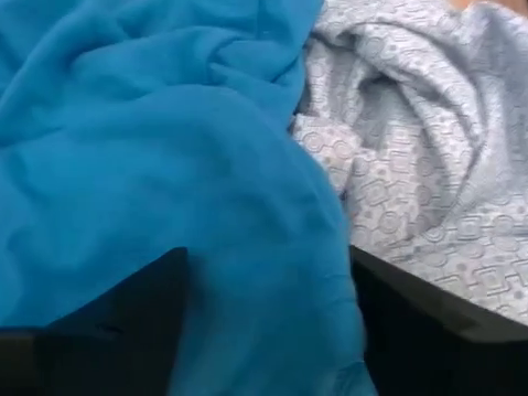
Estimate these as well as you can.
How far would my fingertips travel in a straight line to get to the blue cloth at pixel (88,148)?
0.067 m
